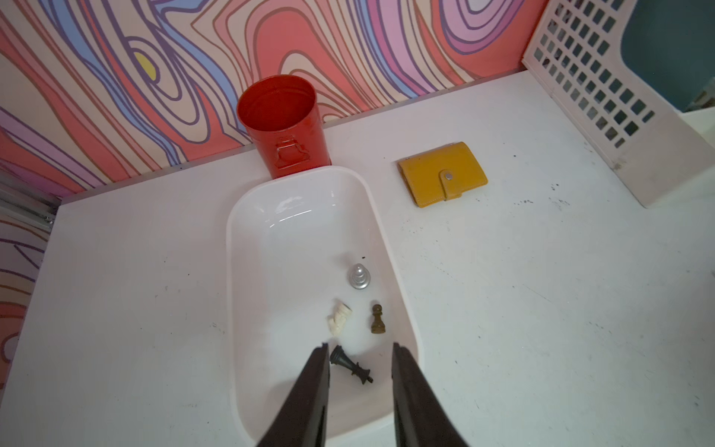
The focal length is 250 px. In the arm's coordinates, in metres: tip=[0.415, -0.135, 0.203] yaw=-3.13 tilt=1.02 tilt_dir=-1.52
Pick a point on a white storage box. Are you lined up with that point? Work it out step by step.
White storage box: at (270, 217)
Going straight down, the gripper lands at: (368, 373)
Error right in the image: about -0.124 m
Error up in the image: about 0.163 m
Image right, in the arm's axes = (cos(yaw), sin(yaw)) = (cos(-3.13), sin(-3.13)) = (-1.000, -0.012)
Image up, in the arm's axes = (-sin(yaw), cos(yaw)) = (0.012, -1.000)
Move = error right * image right + error up * image up = -0.124 * (-1.000, -0.012) + 0.163 * (0.012, -1.000) = (0.126, -0.162) m
Target = tip + move = (0.415, -0.135) + (0.126, -0.162) = (0.541, -0.297) m
Distance to move = sqrt(0.126^2 + (-0.162)^2) = 0.205 m
Lined up (within 0.02 m)? 0.205 >= 0.02, so no
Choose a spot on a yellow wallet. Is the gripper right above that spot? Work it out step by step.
Yellow wallet: at (443, 173)
Going straight down, the gripper lands at: (368, 373)
Error right in the image: about 0.109 m
Error up in the image: about 0.225 m
Image right, in the arm's axes = (cos(yaw), sin(yaw)) = (cos(-3.13), sin(-3.13)) = (-1.000, -0.012)
Image up, in the arm's axes = (-sin(yaw), cos(yaw)) = (0.012, -1.000)
Move = error right * image right + error up * image up = 0.109 * (-1.000, -0.012) + 0.225 * (0.012, -1.000) = (-0.106, -0.226) m
Target = tip + move = (0.415, -0.135) + (-0.106, -0.226) = (0.309, -0.361) m
Distance to move = sqrt((-0.106)^2 + (-0.226)^2) = 0.250 m
Lined up (within 0.02 m)? 0.250 >= 0.02, so no
